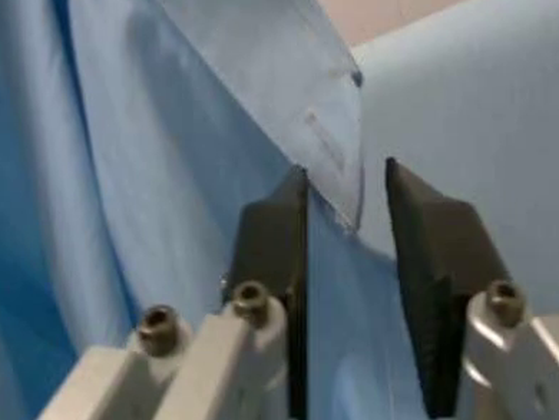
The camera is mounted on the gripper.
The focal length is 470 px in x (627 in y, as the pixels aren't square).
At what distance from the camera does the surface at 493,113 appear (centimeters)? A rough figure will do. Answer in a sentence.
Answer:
Measured from the camera, the surface at 493,113 is 43 cm away.
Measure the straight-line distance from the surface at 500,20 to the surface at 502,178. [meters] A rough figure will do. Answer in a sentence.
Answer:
distance from the surface at 500,20 to the surface at 502,178 is roughly 0.11 m
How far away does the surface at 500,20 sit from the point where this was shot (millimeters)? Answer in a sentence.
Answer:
The surface at 500,20 appears at a camera distance of 423 mm.
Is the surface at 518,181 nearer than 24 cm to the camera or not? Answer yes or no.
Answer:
no
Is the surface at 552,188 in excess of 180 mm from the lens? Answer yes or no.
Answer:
yes
